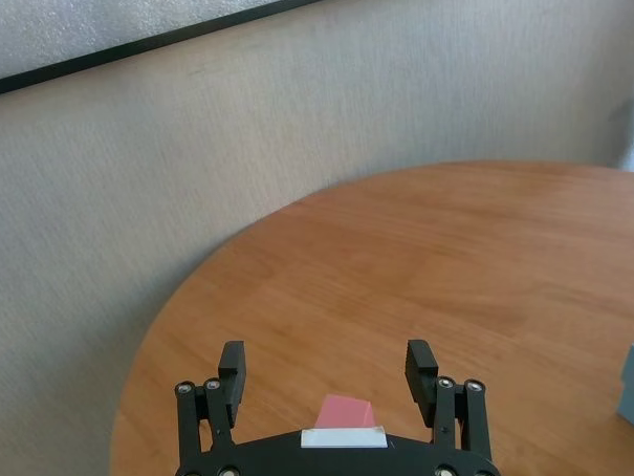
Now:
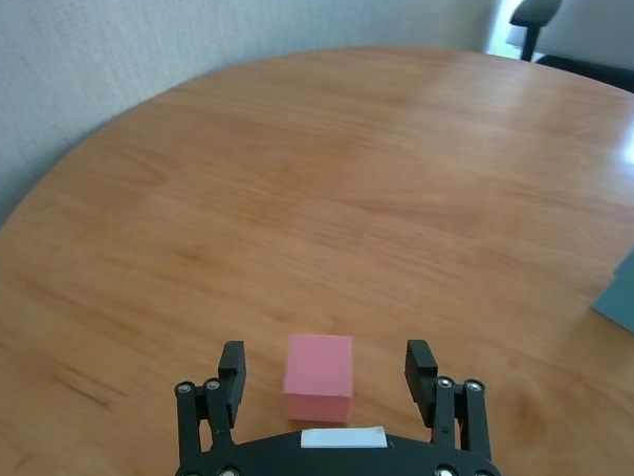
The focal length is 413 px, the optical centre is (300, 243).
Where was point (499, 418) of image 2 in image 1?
out of view
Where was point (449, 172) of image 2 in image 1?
[505, 277]
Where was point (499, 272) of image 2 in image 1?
[529, 369]
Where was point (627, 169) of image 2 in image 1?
out of view
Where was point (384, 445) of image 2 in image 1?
on the gripper
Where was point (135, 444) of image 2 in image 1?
hidden
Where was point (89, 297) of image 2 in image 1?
[209, 354]
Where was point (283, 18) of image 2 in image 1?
[389, 142]
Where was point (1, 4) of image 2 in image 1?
[187, 161]
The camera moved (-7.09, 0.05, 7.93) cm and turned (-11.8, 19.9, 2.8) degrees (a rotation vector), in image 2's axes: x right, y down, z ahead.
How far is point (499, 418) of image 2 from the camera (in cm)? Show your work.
Match in image 1: out of view, so can't triangulate
Depth by eye ≈ 19.6 cm
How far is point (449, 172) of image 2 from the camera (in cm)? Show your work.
Match in image 1: (505, 277)
Lens distortion: small
Corrected for the turn = (505, 277) rotated by (11.8, -19.9, -2.8) degrees = (347, 186)
Shift in x = 347 - 449 = -102 px
Pixels from centre = 347 - 300 = 47 px
Depth = (focal length · move right - pixels from centre · move ahead) / shift = (413 · (-7.09) - 47 · 7.93) / (-102) = (-2928.17 - 372.71) / (-102) = -3300.88 / (-102) = 32.4 cm
